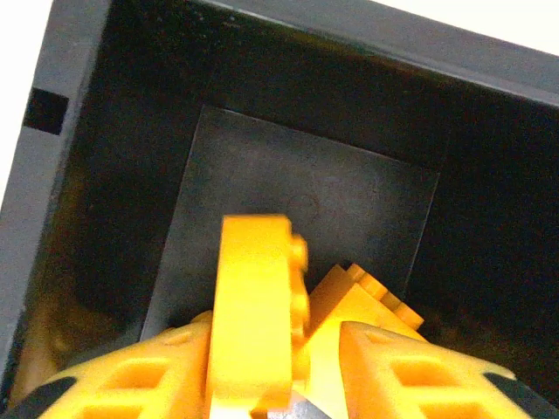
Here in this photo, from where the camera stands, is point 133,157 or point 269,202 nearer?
point 133,157

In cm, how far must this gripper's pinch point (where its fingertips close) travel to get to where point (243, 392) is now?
2.3

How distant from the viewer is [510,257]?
88mm

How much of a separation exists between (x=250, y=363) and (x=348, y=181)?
0.08 metres

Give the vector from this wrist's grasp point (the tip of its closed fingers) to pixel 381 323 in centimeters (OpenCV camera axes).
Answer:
(3.2, 0.0, 1.4)

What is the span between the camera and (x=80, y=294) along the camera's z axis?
79 millimetres

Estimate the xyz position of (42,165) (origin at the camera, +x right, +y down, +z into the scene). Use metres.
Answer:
(-0.041, -0.008, 0.060)

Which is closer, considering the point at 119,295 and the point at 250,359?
the point at 250,359

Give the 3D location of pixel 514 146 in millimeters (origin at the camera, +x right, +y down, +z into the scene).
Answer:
(62, -17, 87)

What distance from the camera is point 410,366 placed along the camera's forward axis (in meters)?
0.07

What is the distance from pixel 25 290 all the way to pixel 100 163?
0.091 feet

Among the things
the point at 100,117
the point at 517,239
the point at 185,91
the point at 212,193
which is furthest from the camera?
the point at 212,193

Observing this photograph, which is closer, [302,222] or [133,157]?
[133,157]

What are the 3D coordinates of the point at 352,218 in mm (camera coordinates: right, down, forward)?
(31, 3, 136)

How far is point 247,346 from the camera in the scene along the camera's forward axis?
74 mm

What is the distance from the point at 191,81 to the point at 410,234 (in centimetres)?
9.9

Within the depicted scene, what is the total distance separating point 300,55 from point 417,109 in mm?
32

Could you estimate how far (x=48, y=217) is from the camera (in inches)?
2.38

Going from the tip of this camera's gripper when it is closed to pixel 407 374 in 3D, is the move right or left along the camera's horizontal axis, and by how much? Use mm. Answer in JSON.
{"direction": "right", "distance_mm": 27}

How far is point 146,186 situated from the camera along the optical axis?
0.10 m

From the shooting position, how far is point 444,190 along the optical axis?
13.0 cm

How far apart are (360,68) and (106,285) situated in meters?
0.08

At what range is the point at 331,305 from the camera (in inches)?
4.29

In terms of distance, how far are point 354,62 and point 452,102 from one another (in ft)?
0.08

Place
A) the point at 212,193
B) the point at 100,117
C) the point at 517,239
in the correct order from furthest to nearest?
the point at 212,193
the point at 517,239
the point at 100,117

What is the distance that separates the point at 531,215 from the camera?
0.09 metres

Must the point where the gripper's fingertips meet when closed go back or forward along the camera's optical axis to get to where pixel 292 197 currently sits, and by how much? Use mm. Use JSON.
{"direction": "forward", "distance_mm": 42}
